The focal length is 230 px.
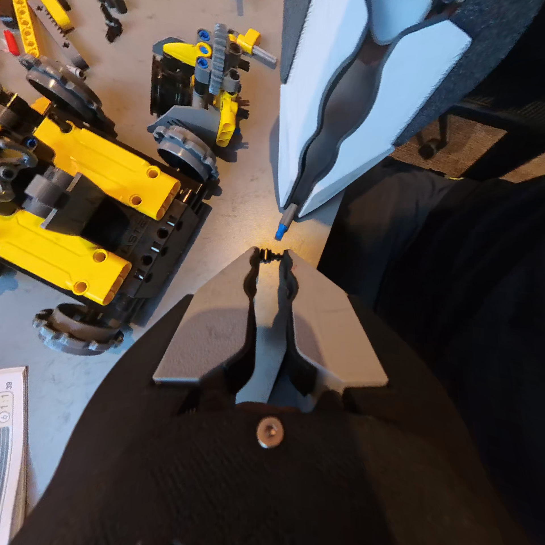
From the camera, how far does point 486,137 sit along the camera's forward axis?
3.066ft

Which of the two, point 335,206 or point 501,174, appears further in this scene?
point 501,174

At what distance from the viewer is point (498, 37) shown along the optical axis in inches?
3.34

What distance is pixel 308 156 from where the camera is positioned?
0.164m

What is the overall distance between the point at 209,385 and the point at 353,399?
0.128 ft

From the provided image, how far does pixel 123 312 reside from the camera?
0.122 metres

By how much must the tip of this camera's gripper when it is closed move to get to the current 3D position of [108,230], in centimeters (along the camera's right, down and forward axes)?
(-8.5, -0.7, -3.4)

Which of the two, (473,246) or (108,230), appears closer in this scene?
(108,230)

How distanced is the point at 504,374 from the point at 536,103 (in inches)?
10.44

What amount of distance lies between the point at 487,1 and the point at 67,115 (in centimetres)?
19.9

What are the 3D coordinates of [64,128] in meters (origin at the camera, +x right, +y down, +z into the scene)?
(-0.102, -0.071, 0.112)

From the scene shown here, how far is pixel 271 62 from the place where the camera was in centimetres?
16.6

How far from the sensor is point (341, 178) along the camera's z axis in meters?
0.126

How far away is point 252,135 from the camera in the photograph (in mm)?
163

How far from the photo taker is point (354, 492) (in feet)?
0.137

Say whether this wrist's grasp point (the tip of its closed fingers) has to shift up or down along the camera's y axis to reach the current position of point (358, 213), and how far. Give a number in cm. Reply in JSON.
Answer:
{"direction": "up", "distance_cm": 5.4}

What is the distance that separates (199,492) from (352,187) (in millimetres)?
296

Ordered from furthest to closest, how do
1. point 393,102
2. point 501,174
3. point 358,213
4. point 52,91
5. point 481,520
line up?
point 501,174
point 358,213
point 52,91
point 393,102
point 481,520

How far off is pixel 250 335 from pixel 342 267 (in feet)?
0.666

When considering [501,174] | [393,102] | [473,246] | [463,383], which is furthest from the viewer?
[501,174]

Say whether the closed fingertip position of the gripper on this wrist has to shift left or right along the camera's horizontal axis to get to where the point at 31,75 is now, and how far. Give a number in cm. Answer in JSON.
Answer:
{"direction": "left", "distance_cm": 12.6}

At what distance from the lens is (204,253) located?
153mm

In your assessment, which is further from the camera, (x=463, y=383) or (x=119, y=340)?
(x=463, y=383)

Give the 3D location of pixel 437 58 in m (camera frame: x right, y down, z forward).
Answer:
(0.066, -0.086, 0.092)

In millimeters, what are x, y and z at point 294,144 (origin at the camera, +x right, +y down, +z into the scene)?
(12, -69, 123)

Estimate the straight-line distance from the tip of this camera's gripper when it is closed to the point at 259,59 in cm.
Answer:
14.5

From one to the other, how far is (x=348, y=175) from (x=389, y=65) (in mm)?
45
